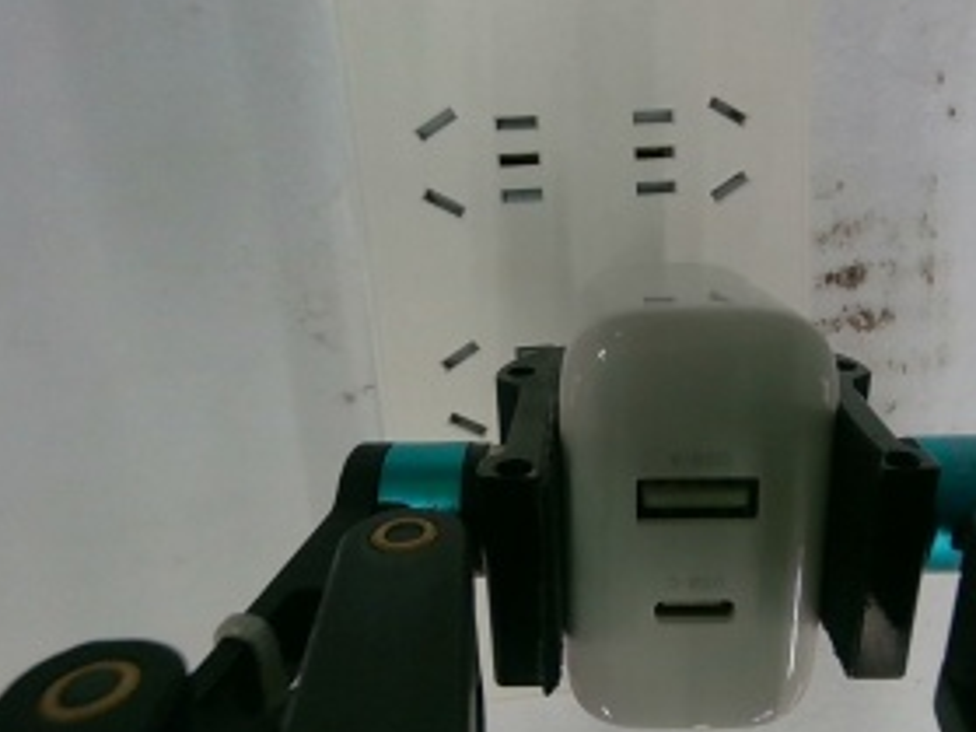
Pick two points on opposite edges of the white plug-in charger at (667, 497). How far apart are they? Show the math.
True span ≈ 3.1 cm
Edges: (571, 497), (827, 497)
Span in the image = 827 − 571 = 256 px
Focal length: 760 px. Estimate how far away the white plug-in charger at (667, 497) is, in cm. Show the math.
Depth = focal length × true span / span in the image = 760 × 3.1 / 256 = 9.2 cm
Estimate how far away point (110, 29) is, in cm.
14.8
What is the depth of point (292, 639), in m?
0.074
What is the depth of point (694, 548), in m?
0.092
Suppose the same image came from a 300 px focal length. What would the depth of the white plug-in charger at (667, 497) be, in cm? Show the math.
Depth = focal length × true span / span in the image = 300 × 3.1 / 256 = 3.6 cm
